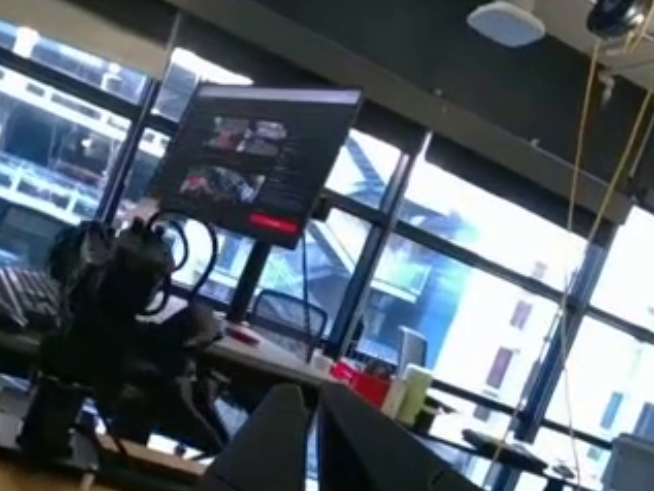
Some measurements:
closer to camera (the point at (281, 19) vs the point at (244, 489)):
The point at (244, 489).
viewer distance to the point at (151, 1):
3.4 meters.
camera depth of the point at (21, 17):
3.2 meters.
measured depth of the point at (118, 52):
3.4 meters.
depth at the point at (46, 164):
3.3 meters.
